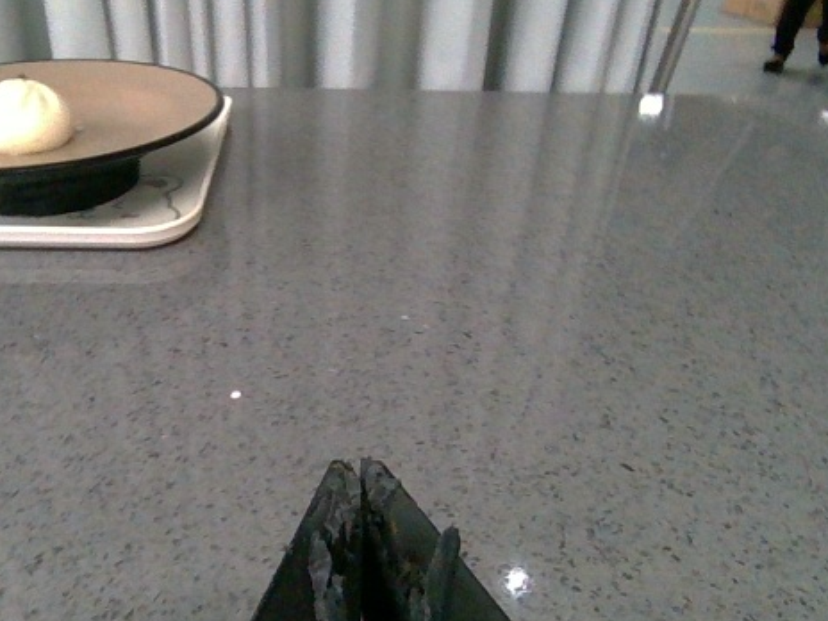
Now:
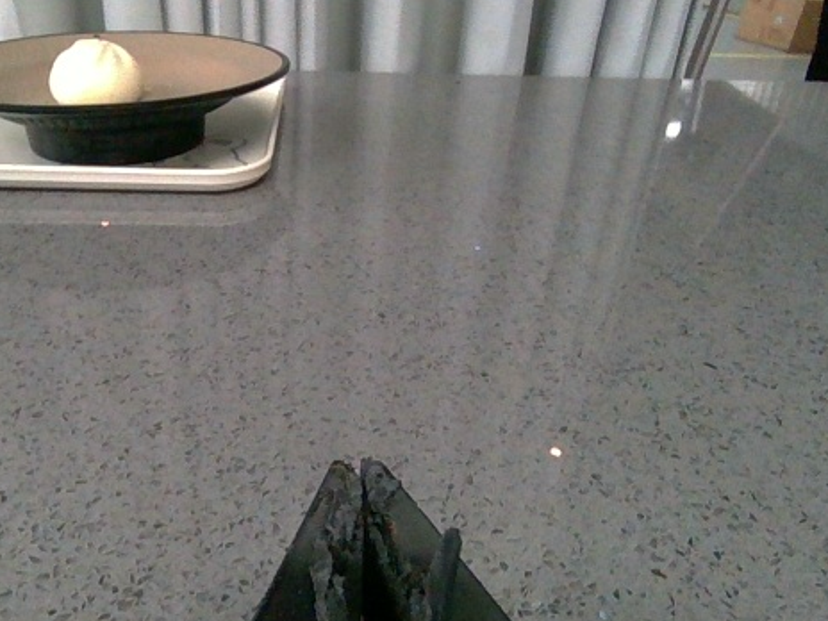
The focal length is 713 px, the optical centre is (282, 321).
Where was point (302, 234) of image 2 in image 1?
[227, 300]
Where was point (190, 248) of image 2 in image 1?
[107, 322]
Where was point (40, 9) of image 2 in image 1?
out of view
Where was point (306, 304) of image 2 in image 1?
[218, 392]
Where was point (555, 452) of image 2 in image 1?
hidden
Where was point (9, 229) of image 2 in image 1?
out of view
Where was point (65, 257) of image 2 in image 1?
out of view
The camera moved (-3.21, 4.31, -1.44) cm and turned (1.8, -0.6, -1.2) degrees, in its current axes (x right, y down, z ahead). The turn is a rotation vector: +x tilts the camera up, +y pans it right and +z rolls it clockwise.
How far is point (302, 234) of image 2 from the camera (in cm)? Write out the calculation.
In image 1: (227, 300)
Lens distortion: small
Corrected for the turn = (227, 300) rotated by (-1.8, 0.6, 1.2) degrees = (235, 321)
Shift in y = 321 - 234 = 87 px
Pixels from centre = 321 - 321 = 0 px
Depth = (focal length * move down - pixels from centre * move ahead) / shift = (713 * 4.31 - 0 * (-1.44)) / 87 = (3073.03 - 0) / 87 = 3073.03 / 87 = 35.3 cm
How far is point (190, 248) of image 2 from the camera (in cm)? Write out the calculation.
In image 1: (107, 322)
Lens distortion: small
Corrected for the turn = (107, 322) rotated by (-1.8, 0.6, 1.2) degrees = (115, 341)
Shift in y = 341 - 248 = 93 px
Pixels from centre = 341 - 321 = 20 px
Depth = (focal length * move down - pixels from centre * move ahead) / shift = (713 * 4.31 - 20 * (-1.44)) / 93 = (3073.03 - (-28.8)) / 93 = 3101.83 / 93 = 33.4 cm
